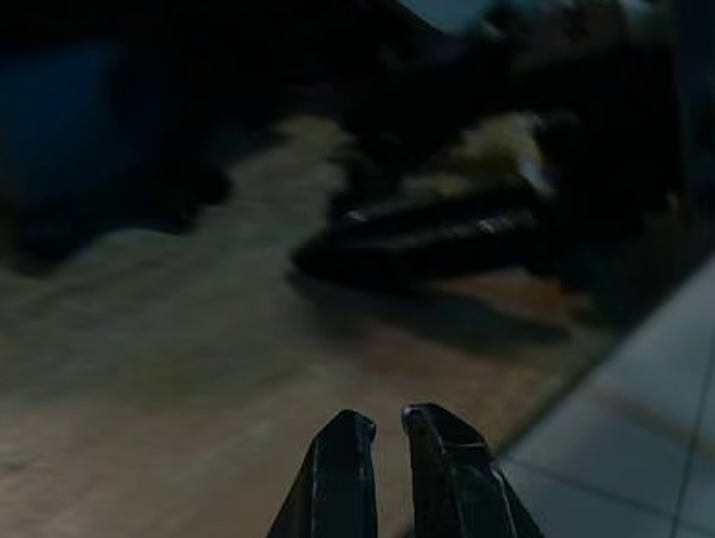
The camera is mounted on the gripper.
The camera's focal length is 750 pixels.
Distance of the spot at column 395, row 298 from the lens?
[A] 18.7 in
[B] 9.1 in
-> [B]
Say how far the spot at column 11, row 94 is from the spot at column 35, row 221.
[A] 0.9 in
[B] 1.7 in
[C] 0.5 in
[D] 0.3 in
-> [B]
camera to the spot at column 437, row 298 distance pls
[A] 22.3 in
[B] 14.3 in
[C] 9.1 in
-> [C]
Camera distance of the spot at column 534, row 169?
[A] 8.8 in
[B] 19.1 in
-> [A]
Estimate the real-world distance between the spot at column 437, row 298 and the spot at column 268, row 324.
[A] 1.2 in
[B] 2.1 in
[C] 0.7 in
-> [B]
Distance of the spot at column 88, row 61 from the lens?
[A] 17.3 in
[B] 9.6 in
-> [B]
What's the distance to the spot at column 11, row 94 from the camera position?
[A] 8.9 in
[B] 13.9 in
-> [A]
